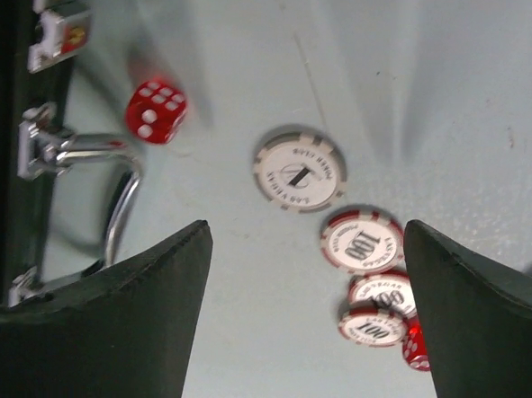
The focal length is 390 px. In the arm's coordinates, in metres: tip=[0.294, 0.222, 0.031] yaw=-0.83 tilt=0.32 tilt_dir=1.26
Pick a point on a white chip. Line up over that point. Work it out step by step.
White chip: at (300, 168)
Spot straight below the gripper: (315, 190)
Offset right in the picture ≈ -0.007 m
Offset up in the picture ≈ 0.010 m
Picture right, in the arm's axes = (cos(yaw), sin(yaw)) = (cos(-0.83), sin(-0.83)) = (0.675, -0.738)
Picture up, in the arm's axes = (-sin(yaw), cos(yaw)) = (0.738, 0.675)
Move = offset right × picture right + offset up × picture up = -0.007 × (0.675, -0.738) + 0.010 × (0.738, 0.675) = (0.003, 0.012) m
Target = tip + move = (0.294, 0.222) + (0.003, 0.012) = (0.297, 0.234) m
Length of the move = √(0.003² + 0.012²) = 0.012 m
Lined up already (within 0.02 m)? 0.012 < 0.02, so yes
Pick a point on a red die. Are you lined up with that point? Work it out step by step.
Red die: at (157, 105)
Spot straight below the gripper: (315, 190)
Offset right in the picture ≈ -0.055 m
Offset up in the picture ≈ 0.044 m
Picture right, in the arm's axes = (cos(yaw), sin(yaw)) = (cos(-0.83), sin(-0.83)) = (0.675, -0.738)
Picture up, in the arm's axes = (-sin(yaw), cos(yaw)) = (0.738, 0.675)
Move = offset right × picture right + offset up × picture up = -0.055 × (0.675, -0.738) + 0.044 × (0.738, 0.675) = (-0.005, 0.070) m
Target = tip + move = (0.294, 0.222) + (-0.005, 0.070) = (0.289, 0.292) m
Length of the move = √((-0.005)² + 0.070²) = 0.070 m
Lined up (within 0.02 m)? 0.070 ≥ 0.02, so no
